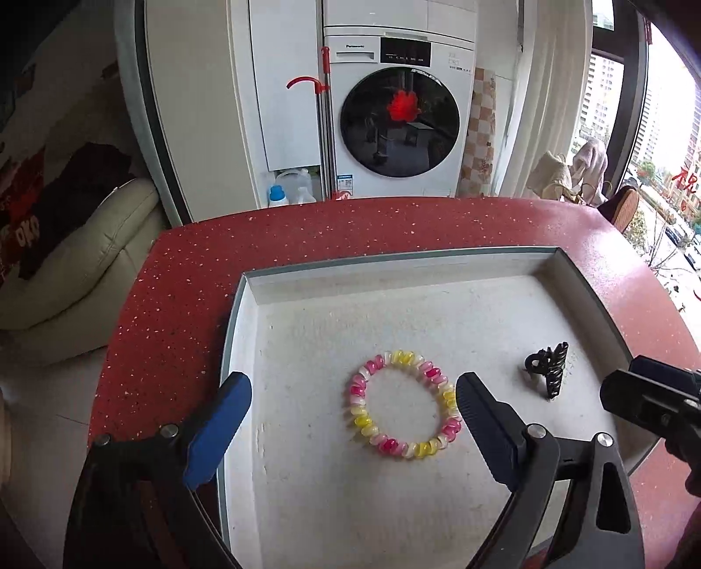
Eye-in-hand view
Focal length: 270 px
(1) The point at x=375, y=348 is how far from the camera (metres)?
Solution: It's roughly 0.182 metres from the lens.
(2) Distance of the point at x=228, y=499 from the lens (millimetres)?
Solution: 92 millimetres from the camera.
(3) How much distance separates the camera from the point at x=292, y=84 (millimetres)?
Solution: About 594 millimetres.
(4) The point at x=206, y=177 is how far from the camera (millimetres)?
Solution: I'd estimate 696 millimetres.
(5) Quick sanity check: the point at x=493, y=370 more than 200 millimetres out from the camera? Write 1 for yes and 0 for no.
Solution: 0
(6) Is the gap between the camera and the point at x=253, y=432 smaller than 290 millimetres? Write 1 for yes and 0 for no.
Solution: 1
